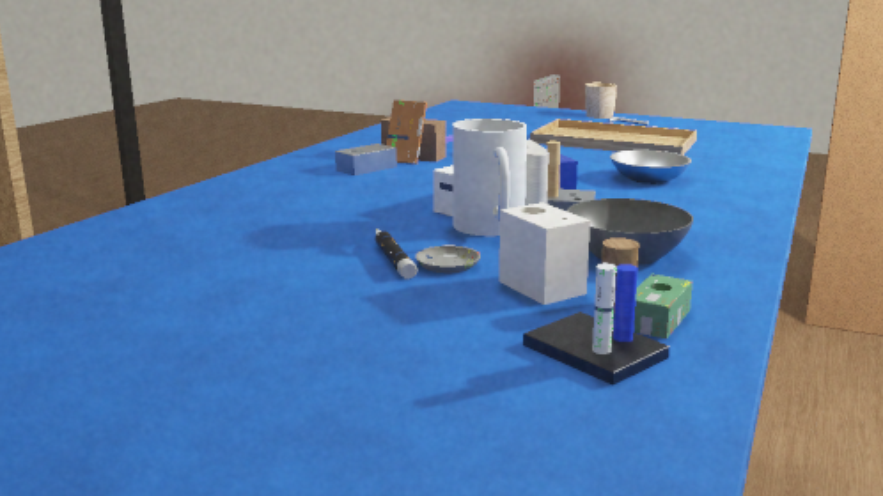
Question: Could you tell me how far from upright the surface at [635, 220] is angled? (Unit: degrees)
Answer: 36

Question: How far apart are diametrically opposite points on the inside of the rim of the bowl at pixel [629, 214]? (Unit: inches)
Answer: 5

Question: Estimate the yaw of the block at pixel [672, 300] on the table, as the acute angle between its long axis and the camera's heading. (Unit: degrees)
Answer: 32

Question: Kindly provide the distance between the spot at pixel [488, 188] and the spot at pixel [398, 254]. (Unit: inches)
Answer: 6

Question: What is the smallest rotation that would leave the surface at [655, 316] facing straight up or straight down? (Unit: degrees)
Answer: 90

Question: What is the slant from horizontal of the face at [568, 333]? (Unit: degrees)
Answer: 0

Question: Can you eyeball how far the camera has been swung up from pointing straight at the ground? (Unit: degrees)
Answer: 72

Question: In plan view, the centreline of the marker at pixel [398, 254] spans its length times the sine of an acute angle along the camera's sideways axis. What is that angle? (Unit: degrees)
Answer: 16

